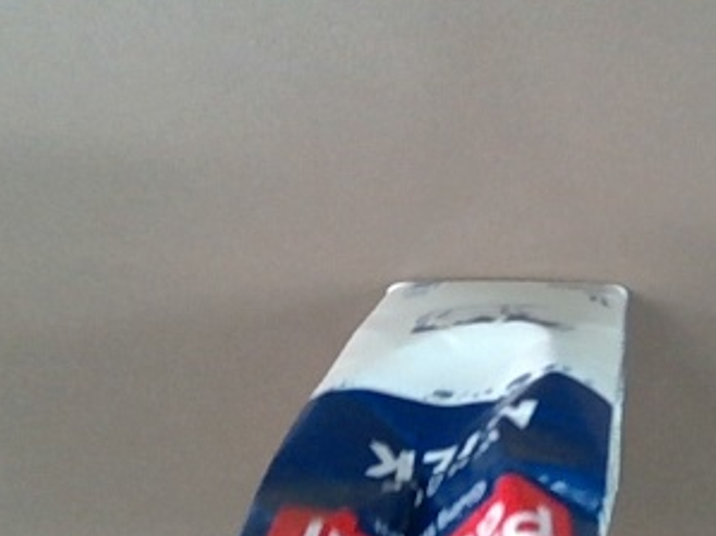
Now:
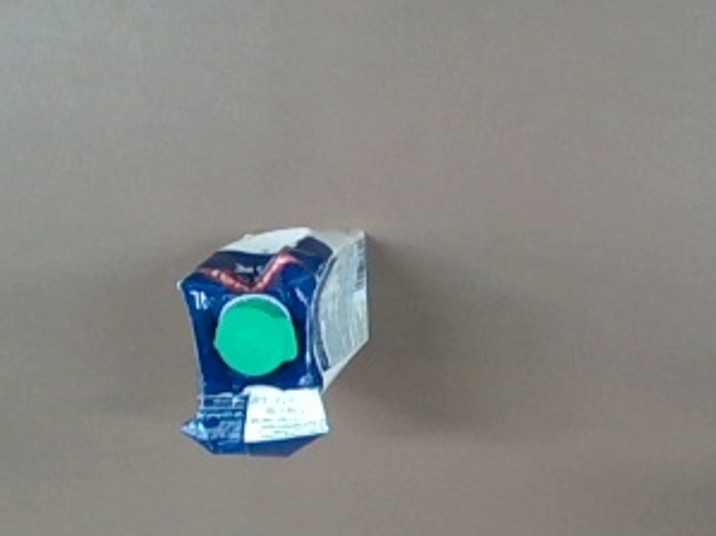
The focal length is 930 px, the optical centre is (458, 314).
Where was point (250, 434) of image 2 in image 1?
out of view
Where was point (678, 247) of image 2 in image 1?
out of view
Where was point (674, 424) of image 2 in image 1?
out of view
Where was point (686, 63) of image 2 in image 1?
out of view
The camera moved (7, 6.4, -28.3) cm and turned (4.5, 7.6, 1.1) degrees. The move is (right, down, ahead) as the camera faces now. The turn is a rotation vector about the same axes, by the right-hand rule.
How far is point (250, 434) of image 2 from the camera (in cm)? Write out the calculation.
In image 1: out of view, so can't triangulate
Estimated depth ≈ 38.8 cm
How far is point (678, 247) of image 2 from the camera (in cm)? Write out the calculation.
In image 1: out of view, so can't triangulate
Estimated depth ≈ 57.2 cm
